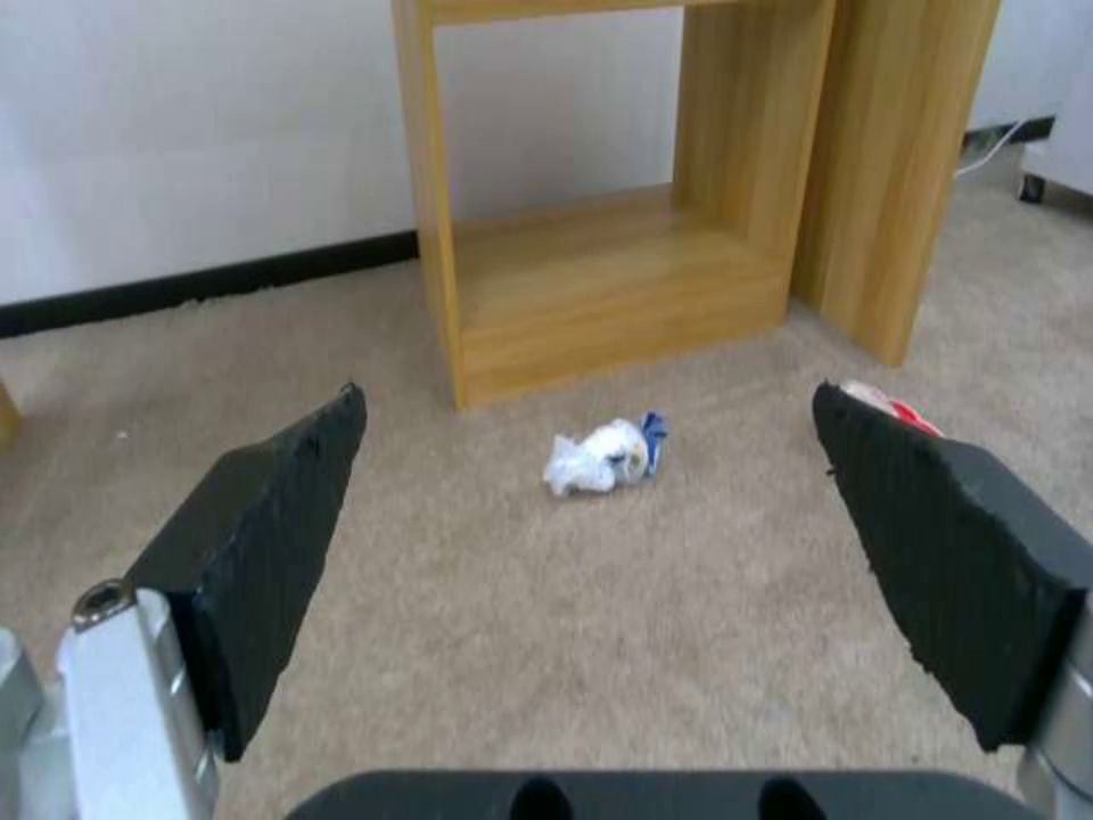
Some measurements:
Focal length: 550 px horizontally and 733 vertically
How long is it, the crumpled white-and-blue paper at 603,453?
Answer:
Best guess, 16.6cm.
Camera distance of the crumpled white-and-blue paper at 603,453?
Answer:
66.9cm from the camera.
